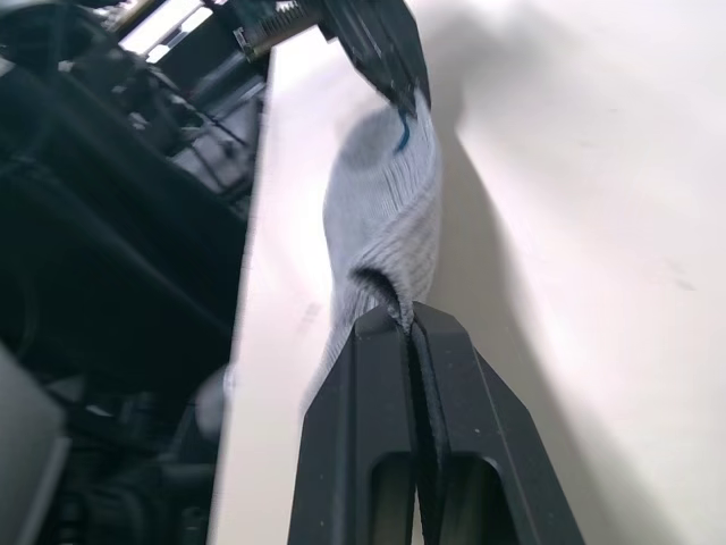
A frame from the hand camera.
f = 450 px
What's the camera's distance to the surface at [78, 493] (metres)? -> 0.243 m, roughly.
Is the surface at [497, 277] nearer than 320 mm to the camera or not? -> yep
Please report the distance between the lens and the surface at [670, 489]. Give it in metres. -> It's roughly 0.095 m from the lens.
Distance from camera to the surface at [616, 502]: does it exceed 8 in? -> nope
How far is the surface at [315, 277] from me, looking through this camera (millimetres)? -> The surface at [315, 277] sits about 204 mm away.
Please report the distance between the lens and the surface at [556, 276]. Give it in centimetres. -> It's about 13.7 cm away.
